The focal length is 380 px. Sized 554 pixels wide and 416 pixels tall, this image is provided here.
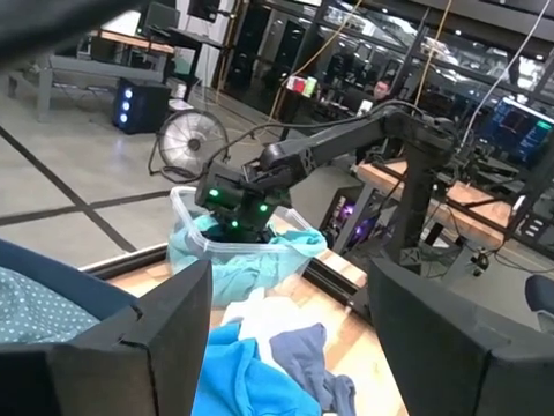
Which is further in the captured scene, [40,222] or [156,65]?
[156,65]

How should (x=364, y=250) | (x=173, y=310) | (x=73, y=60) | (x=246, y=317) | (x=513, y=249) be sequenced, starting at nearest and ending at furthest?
(x=173, y=310) → (x=246, y=317) → (x=513, y=249) → (x=364, y=250) → (x=73, y=60)

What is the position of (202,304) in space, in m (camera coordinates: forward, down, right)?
(0.089, 0.023, -0.018)

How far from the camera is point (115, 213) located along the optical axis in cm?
239.5

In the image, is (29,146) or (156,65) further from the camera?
(156,65)

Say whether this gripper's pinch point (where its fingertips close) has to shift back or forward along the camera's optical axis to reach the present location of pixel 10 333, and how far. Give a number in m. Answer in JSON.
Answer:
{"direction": "forward", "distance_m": 0.226}

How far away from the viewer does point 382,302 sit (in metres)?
0.096

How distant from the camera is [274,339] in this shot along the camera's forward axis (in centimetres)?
56.8

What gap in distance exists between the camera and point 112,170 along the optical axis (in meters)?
2.913

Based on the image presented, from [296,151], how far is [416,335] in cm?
51.5

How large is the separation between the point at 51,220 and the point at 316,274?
73.23 inches

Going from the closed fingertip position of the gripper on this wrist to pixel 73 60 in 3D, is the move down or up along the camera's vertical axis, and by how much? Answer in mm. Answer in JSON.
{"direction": "up", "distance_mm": 1364}

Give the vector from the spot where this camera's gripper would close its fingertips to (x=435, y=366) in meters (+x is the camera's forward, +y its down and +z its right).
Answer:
(-0.035, 0.011, 0.026)

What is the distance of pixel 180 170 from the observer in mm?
3031

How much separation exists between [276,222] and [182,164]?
7.947ft

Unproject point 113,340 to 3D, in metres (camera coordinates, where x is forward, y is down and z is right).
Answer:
(0.059, 0.021, -0.027)

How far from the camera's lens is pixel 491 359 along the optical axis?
6.0 centimetres

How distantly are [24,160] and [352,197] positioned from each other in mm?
2364

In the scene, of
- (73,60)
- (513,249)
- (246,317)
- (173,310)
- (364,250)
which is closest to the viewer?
(173,310)

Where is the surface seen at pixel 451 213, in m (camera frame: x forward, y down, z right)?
(1.834, 0.025, 0.838)

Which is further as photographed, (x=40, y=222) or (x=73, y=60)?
(x=73, y=60)

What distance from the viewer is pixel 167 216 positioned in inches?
102.58

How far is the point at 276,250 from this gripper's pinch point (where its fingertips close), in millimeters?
516

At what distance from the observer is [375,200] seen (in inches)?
89.66

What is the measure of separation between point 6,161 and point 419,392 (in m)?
3.081

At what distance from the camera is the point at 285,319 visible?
607 millimetres

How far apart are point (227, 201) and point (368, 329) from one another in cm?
40.5
